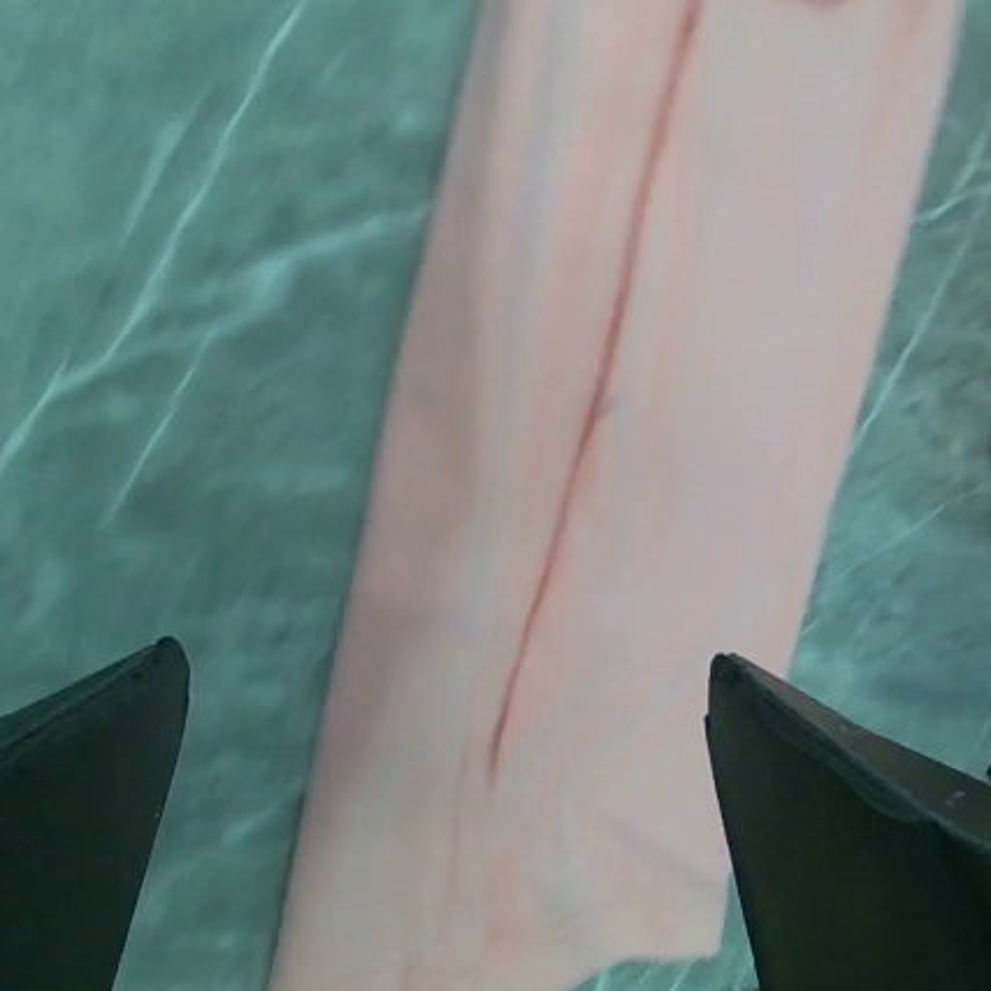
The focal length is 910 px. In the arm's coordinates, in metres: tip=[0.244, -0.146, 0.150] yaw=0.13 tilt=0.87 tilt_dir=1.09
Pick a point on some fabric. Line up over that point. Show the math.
Fabric: pixel (681, 184)
Spot straight below the gripper: (190, 539)
Error right in the picture ≈ 0.183 m
Error up in the picture ≈ 0.117 m
Picture right, in the arm's axes = (cos(yaw), sin(yaw)) = (cos(0.13), sin(0.13)) = (0.992, 0.130)
Picture up, in the arm's axes = (-sin(yaw), cos(yaw)) = (-0.130, 0.992)
Move = error right · picture right + error up · picture up = 0.183 · (0.992, 0.130) + 0.117 · (-0.130, 0.992) = (0.166, 0.140) m
Goal = tip + move = (0.244, -0.146) + (0.166, 0.140) = (0.410, -0.006) m
Distance to move = √(0.166² + 0.140²) = 0.217 m
Lined up before moving (within 0.02 m)? 0.217 ≥ 0.02, so no
